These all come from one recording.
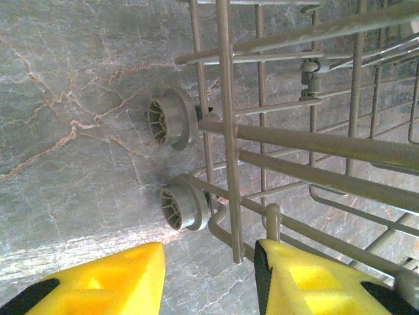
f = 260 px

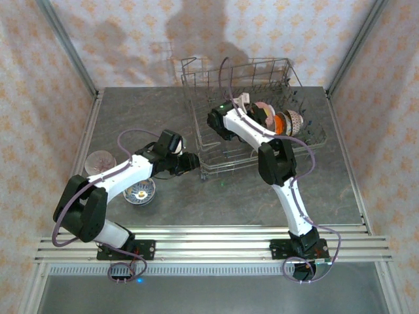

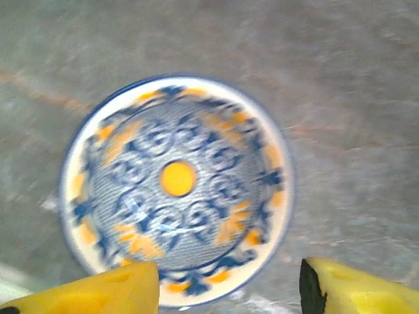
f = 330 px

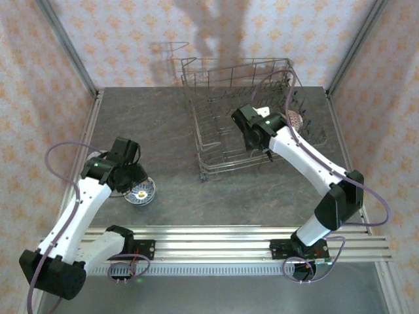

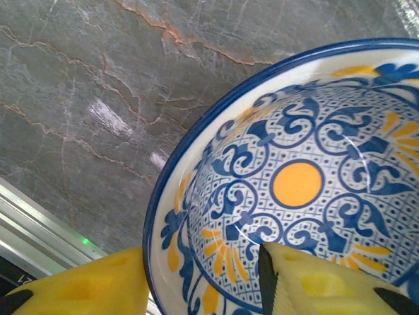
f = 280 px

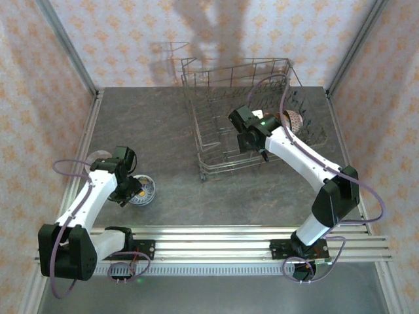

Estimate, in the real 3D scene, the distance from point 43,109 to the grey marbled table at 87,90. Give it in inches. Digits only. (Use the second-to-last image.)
1.0
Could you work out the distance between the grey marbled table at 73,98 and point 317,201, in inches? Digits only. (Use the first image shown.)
10.2
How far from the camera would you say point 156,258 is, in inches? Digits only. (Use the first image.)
3.3
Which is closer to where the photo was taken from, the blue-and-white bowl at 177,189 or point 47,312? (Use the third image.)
point 47,312
